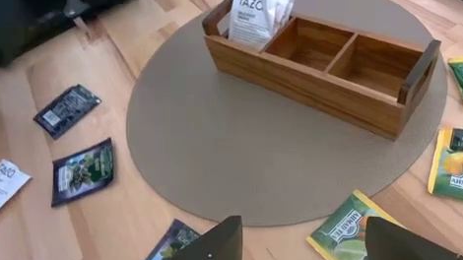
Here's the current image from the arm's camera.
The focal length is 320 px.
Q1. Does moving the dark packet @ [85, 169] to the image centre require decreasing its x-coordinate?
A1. no

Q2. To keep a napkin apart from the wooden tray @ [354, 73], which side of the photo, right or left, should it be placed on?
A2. left

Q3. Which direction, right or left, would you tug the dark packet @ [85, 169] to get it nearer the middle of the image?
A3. right

